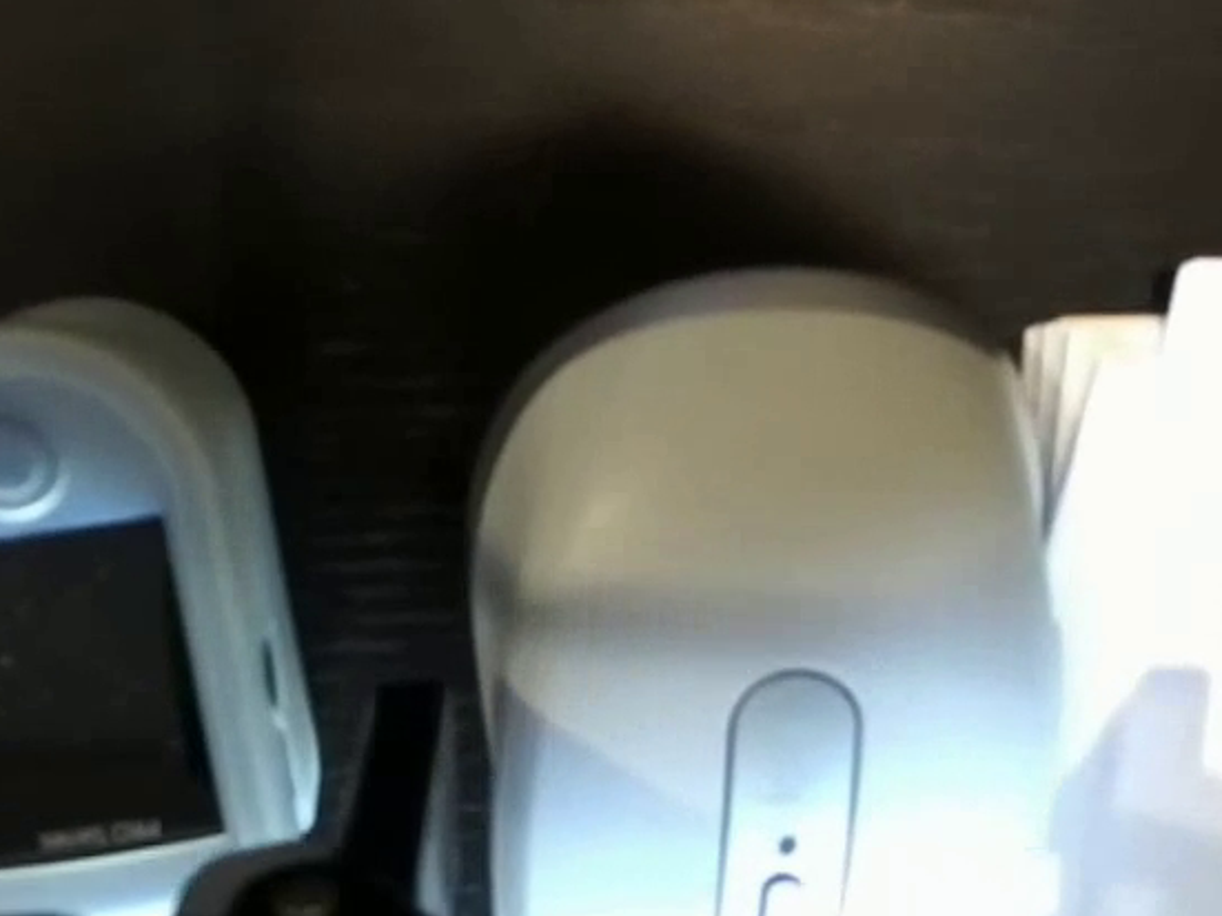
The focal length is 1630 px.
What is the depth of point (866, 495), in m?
0.154
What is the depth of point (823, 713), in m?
0.158
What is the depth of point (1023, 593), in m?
0.161
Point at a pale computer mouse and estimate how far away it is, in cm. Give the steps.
Pixel: (759, 595)
Opposite edges: (485, 703), (1056, 664)
Span in the image = √((1056 - 485)² + (703 - 664)²) = 572 px
True span ≈ 5.8 cm
Distance = focal length · true span / span in the image = 1630 · 5.8 / 572 = 16.5 cm
